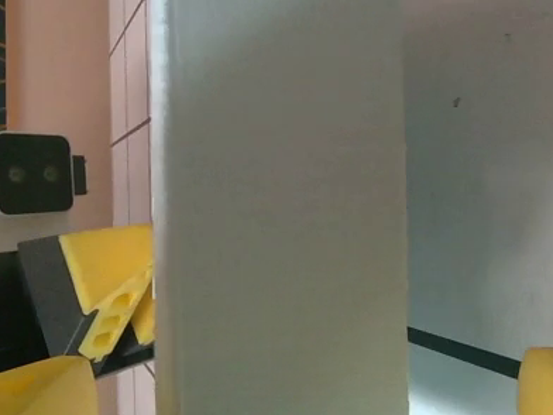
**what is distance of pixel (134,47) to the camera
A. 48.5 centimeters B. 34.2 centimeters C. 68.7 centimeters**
A. 48.5 centimeters

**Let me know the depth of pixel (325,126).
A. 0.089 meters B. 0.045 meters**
A. 0.089 meters

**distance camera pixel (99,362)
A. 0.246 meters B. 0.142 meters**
A. 0.246 meters

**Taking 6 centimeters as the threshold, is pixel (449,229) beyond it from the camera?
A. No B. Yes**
B. Yes

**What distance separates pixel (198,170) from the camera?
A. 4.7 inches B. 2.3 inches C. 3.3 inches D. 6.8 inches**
C. 3.3 inches

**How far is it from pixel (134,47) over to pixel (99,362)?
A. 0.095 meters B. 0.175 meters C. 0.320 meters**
C. 0.320 meters

